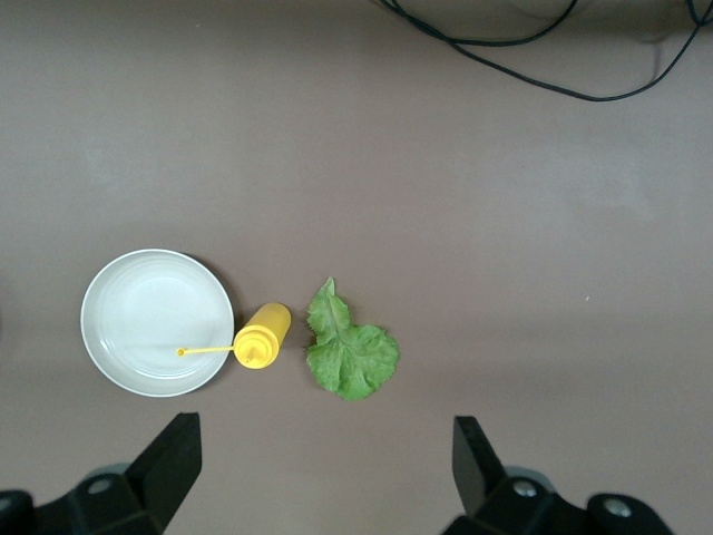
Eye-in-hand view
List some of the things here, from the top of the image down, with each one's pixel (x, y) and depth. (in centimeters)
1. white plate: [144, 305], 57.9 cm
2. yellow squeeze bottle: [256, 346], 44.4 cm
3. green lettuce leaf: [351, 361], 59.1 cm

